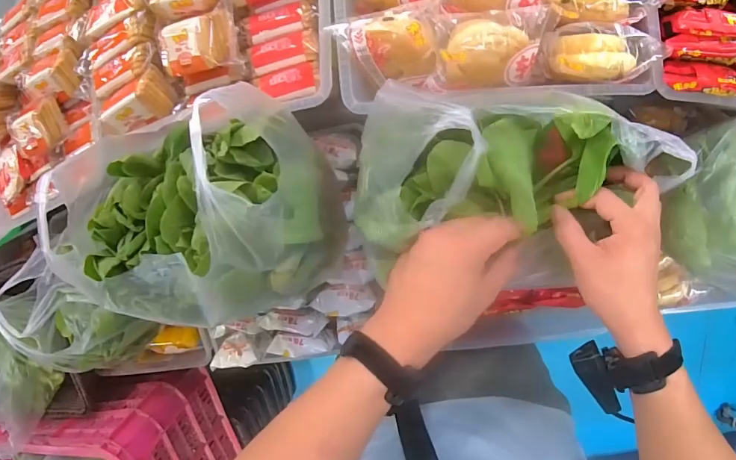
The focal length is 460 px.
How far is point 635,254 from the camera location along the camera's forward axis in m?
0.33

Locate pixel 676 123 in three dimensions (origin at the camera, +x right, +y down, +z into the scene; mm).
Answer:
(348, -144, 446)

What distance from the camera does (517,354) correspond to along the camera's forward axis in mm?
580

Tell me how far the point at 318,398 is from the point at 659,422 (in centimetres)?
29.2

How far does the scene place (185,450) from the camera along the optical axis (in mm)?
709

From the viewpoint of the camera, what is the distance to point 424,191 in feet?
1.36

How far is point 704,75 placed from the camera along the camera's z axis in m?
0.32

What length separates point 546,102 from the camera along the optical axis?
0.35 meters

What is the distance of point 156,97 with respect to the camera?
43.4 centimetres

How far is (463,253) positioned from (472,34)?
0.607 ft

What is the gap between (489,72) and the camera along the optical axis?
15.42 inches

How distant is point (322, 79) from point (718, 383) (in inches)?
73.41

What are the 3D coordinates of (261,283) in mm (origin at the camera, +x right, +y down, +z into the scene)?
(-101, 46, 423)

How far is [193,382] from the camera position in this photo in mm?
808

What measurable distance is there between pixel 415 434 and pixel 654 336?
26.8 centimetres

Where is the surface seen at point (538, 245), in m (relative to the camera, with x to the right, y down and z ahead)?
(0.156, 0.012, 0.404)
